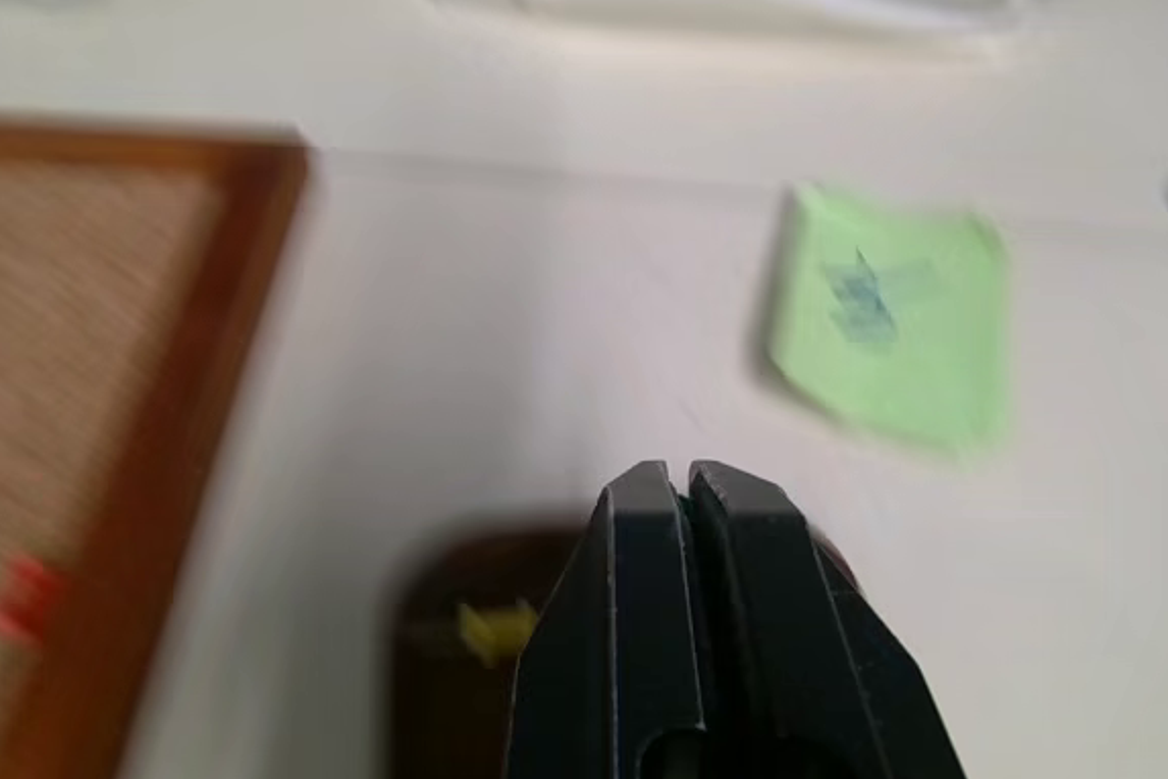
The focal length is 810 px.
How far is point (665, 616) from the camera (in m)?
0.065
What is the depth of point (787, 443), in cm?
18.9
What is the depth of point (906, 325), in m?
0.209
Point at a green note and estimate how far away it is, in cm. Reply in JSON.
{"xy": [916, 368], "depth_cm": 20.2}
